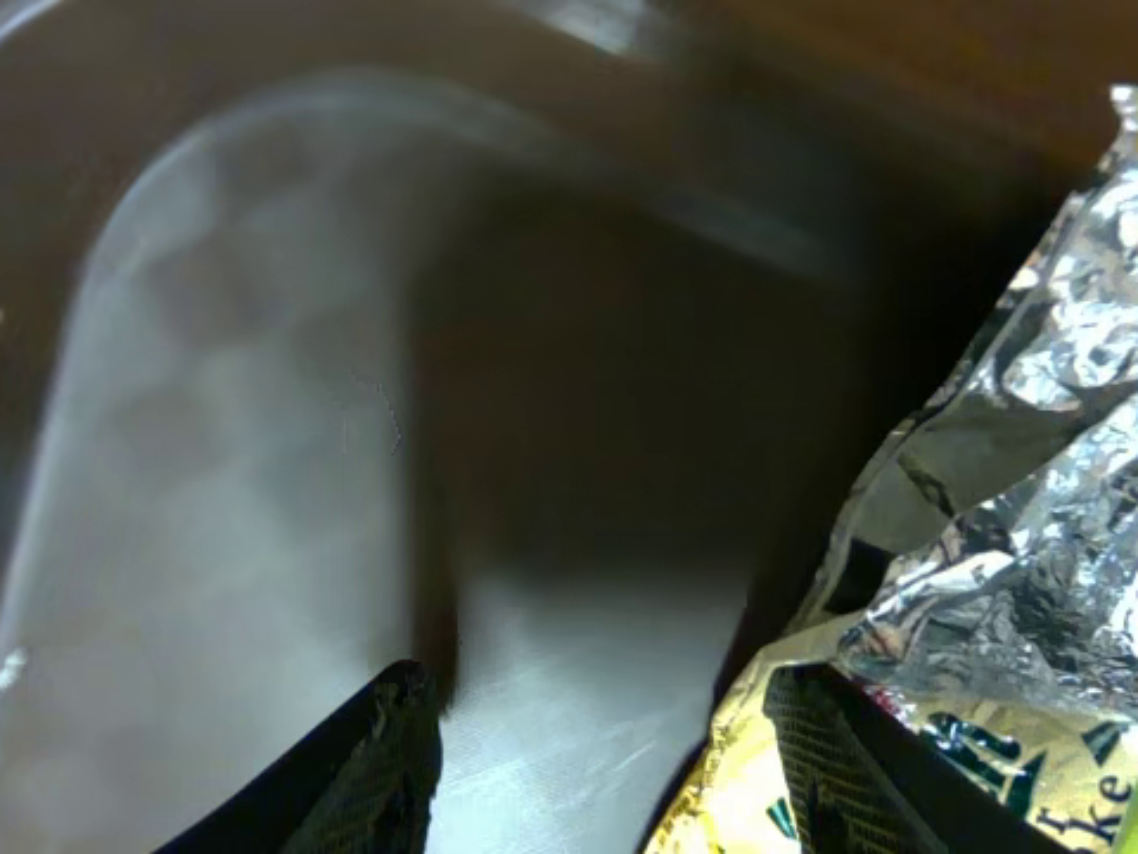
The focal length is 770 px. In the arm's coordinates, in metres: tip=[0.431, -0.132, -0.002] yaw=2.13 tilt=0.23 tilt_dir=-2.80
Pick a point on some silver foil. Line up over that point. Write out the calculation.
Silver foil: pixel (1108, 494)
Where the gripper would land: (592, 680)
Error right in the image ≈ 0.052 m
Error up in the image ≈ 0.030 m
Image right, in the arm's axes = (cos(yaw), sin(yaw)) = (cos(2.13), sin(2.13)) = (-0.531, 0.848)
Image up, in the arm's axes = (-sin(yaw), cos(yaw)) = (-0.848, -0.531)
Move = error right · image right + error up · image up = 0.052 · (-0.531, 0.848) + 0.030 · (-0.848, -0.531) = (-0.053, 0.028) m
Goal = tip + move = (0.431, -0.132) + (-0.053, 0.028) = (0.378, -0.104) m
Length of the move = √((-0.053)² + 0.028²) = 0.060 m
Already lined up (within 0.02 m)? 0.060 ≥ 0.02, so no
